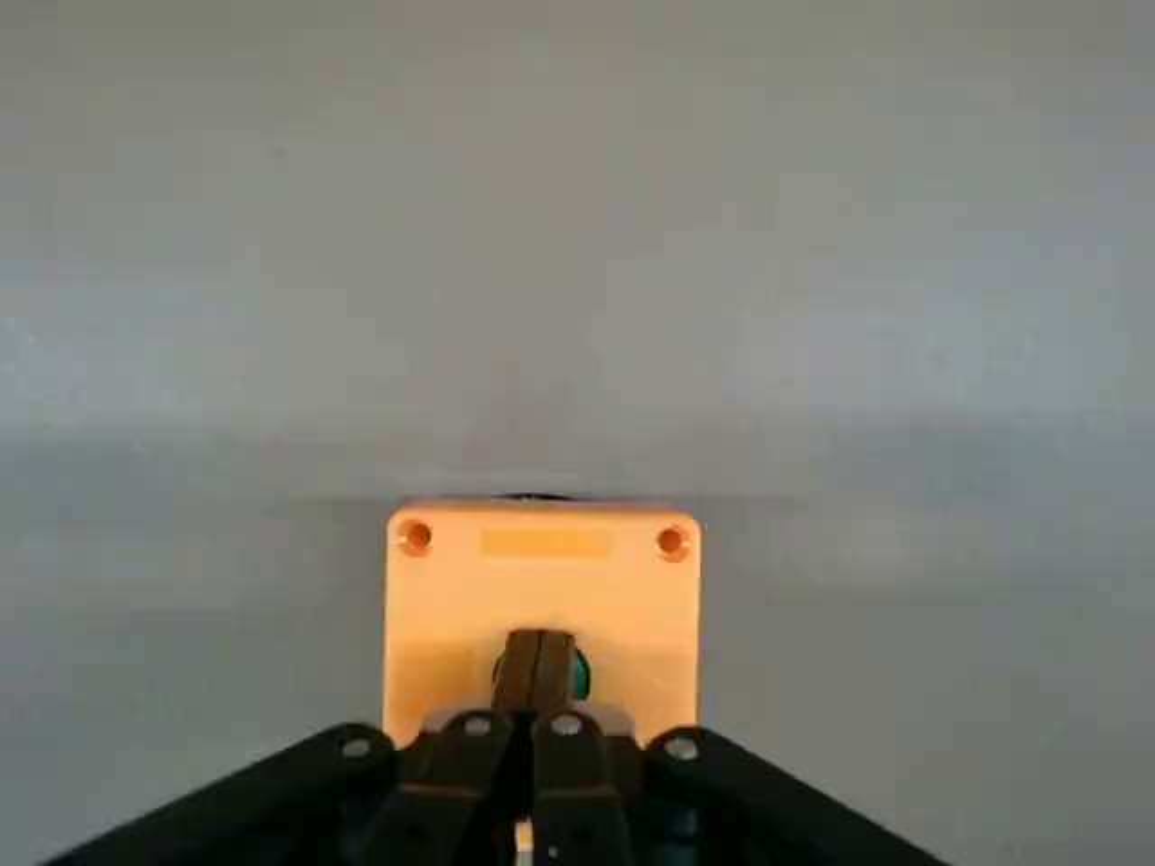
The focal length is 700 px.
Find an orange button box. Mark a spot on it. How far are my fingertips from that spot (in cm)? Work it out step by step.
Where the fingertips would meet: at (543, 670), depth ≈ 15.6 cm
Orange button box: at (453, 603), depth ≈ 16.5 cm
Ahead = object depth - fingertip depth = 16.5 - 15.6 = 0.9 cm
Right of the fingertips ≈ -2.2 cm
Down from the fingertips ≈ -1.3 cm
Straight-line distance = √(ahead² + right² + down²) = √(0.9² + (-2.2)² + (-1.3)²) = 2.7 cm
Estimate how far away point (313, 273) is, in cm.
22.3
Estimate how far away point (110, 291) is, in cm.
21.9
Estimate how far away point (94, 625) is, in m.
0.222
